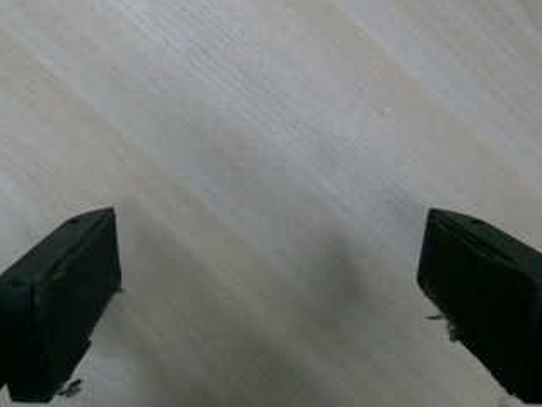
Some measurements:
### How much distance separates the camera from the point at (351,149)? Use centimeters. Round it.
I'd estimate 13 centimeters.

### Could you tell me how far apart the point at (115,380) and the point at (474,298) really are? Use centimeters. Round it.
roughly 9 centimeters

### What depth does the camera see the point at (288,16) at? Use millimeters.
Its depth is about 126 millimeters.

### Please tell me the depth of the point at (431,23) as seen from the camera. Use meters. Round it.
Looks like 0.14 meters.

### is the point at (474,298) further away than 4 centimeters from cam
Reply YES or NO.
YES

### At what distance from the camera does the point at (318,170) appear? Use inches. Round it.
Roughly 5 inches from the viewpoint.

